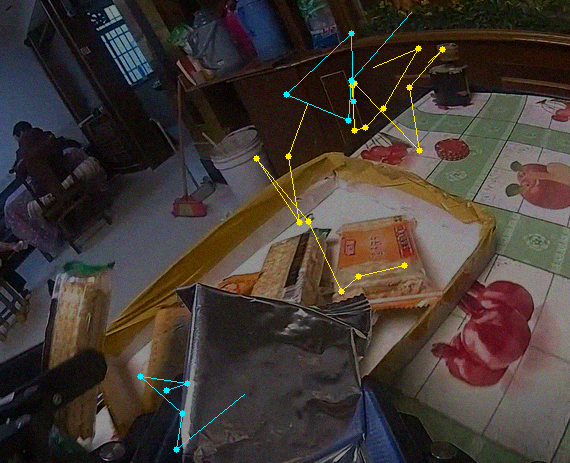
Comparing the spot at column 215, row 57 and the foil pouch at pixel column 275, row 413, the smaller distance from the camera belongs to the foil pouch at pixel column 275, row 413.
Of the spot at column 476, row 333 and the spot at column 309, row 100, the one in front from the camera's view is the spot at column 476, row 333.
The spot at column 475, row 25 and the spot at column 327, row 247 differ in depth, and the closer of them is the spot at column 327, row 247.
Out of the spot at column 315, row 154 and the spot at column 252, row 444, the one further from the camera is the spot at column 315, row 154.
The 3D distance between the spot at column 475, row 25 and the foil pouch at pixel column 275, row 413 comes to 125.0cm.
